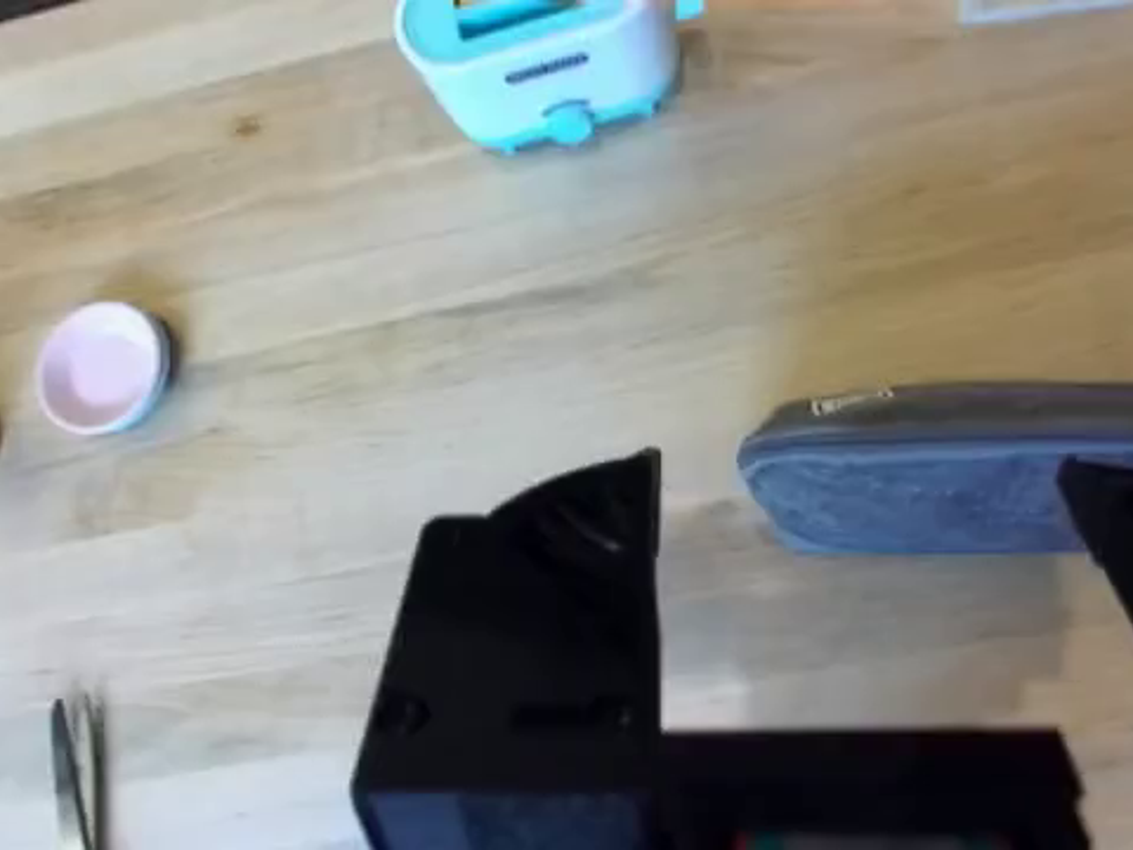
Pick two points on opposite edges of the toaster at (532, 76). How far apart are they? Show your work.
Actual size ~ 13.5 cm
Opposite edges: (423, 76), (676, 76)
Apparent size = 676 - 423 = 253 px
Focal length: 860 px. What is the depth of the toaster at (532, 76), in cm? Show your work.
Depth = focal length * actual size / apparent size = 860 * 13.5 / 253 = 45.9 cm
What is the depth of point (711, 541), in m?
0.451
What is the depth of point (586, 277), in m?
0.491
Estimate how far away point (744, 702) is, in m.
0.433
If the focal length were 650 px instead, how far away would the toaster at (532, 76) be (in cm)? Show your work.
Depth = focal length * actual size / apparent size = 650 * 13.5 / 253 = 34.7 cm
